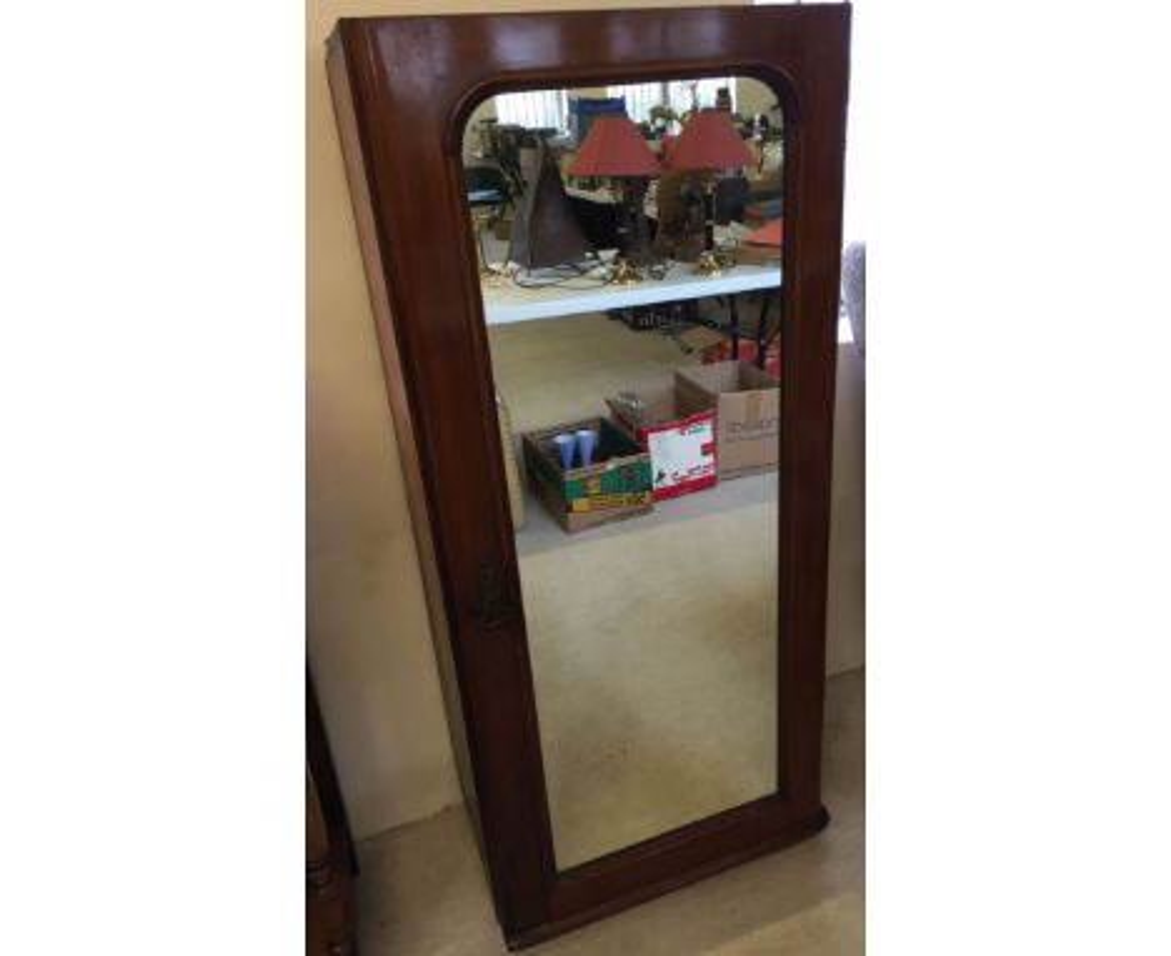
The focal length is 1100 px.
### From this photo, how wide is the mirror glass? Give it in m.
0.50

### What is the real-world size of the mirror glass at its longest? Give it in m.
1.36

